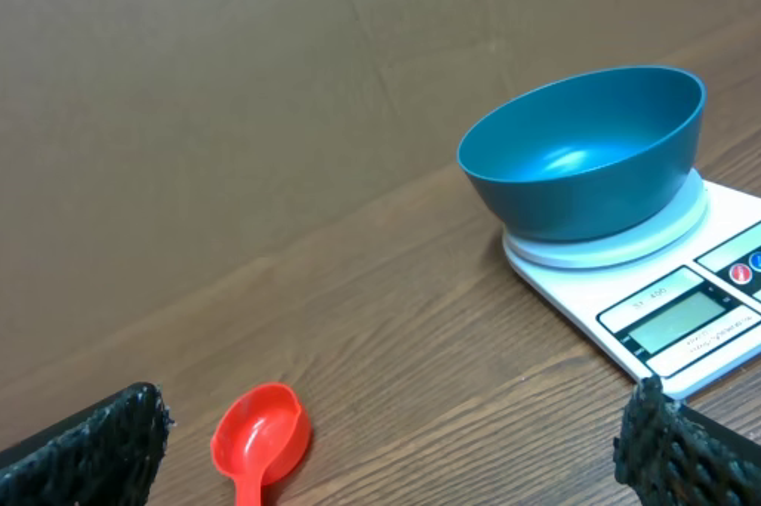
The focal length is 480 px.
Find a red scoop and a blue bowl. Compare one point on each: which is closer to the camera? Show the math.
Red scoop: at (259, 432), depth: about 33.0 cm
Blue bowl: at (587, 148), depth: about 40.5 cm
Depths: 33.0 < 40.5
Answer: red scoop
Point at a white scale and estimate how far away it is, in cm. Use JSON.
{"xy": [696, 312], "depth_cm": 26.7}
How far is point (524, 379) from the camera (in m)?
0.299
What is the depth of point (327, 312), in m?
0.448
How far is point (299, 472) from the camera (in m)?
0.307
